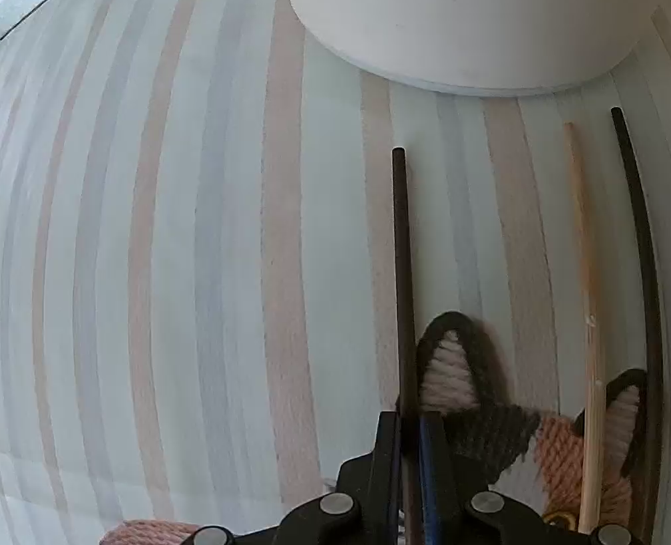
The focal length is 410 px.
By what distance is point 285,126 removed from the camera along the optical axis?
0.145m

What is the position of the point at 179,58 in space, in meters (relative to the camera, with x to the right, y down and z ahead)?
(-0.078, -0.102, 0.165)

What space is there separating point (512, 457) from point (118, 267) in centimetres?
16.3

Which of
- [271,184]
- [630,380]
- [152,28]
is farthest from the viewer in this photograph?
[152,28]

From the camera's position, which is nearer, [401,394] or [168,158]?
[401,394]

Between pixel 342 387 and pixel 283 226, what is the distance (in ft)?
0.187

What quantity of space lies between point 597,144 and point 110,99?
0.716 feet

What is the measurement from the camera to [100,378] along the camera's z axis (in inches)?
5.78

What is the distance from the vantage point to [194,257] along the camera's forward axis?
0.144 metres

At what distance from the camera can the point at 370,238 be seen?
131 millimetres

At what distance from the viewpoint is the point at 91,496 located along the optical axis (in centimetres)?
14.0

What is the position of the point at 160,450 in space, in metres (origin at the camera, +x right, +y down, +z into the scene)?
(-0.071, 0.065, 0.137)

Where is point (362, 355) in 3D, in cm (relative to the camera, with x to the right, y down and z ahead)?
(0.8, 2.6, 12.5)

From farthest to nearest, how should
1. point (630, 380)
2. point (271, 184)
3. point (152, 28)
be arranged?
point (152, 28) > point (271, 184) > point (630, 380)

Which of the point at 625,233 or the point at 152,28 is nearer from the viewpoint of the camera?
the point at 625,233

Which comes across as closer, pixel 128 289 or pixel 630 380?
pixel 630 380

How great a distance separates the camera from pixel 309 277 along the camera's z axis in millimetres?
133

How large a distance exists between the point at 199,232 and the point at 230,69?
0.072 metres

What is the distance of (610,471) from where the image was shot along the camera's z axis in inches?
3.95

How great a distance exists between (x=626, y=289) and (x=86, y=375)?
0.212 meters

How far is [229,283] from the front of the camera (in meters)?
0.139

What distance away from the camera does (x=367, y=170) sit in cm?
13.5

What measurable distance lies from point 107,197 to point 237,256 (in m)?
0.077
